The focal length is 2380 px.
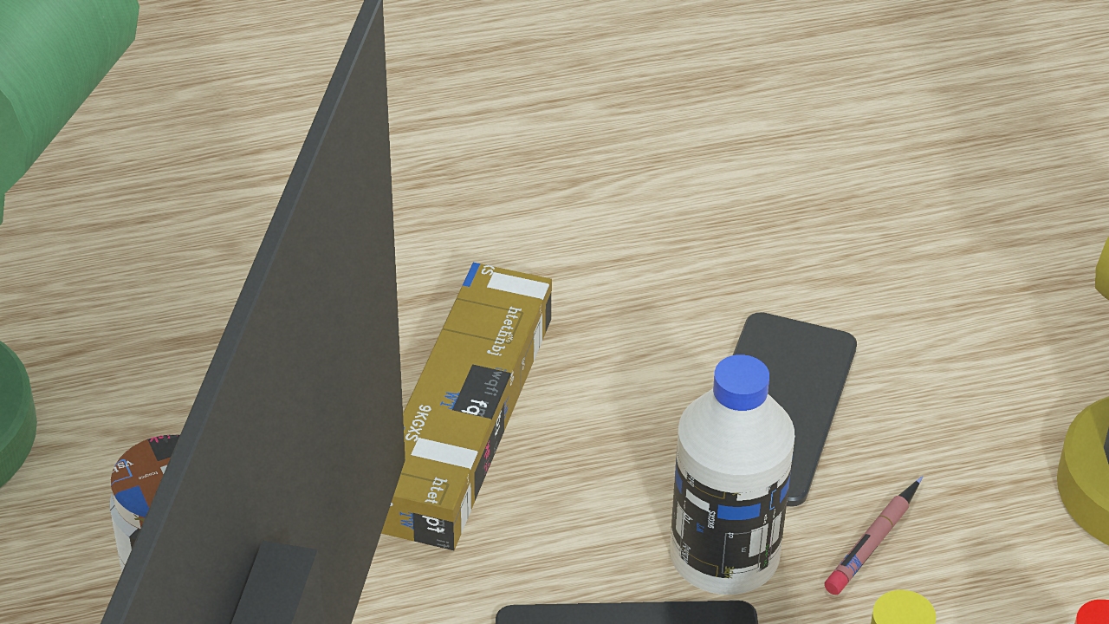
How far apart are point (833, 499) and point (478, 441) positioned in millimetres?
217

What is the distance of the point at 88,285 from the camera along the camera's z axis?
1.55 m

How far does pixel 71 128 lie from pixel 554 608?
1.790 ft

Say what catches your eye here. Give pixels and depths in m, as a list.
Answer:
- box [466,401]: 1.433 m
- bottle [731,481]: 1.309 m

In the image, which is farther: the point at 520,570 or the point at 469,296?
the point at 469,296

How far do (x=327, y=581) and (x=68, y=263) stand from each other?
1.508 ft

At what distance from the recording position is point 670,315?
154.2 centimetres

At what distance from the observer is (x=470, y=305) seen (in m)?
1.49

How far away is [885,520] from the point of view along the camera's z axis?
4.612 ft

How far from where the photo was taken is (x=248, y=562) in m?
1.03

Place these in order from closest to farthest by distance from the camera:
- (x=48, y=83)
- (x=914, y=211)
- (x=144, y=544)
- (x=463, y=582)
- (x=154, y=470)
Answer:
(x=144, y=544) < (x=48, y=83) < (x=154, y=470) < (x=463, y=582) < (x=914, y=211)

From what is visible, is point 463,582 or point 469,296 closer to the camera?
point 463,582

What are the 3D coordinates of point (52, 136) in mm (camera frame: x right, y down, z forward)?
(-248, -87, 1178)

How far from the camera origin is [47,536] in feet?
4.61

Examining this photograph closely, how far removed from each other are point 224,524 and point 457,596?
1.348ft

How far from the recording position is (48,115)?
115.9 centimetres

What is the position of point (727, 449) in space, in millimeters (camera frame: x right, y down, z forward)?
(95, 75, 1303)

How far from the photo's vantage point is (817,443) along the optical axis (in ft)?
4.76
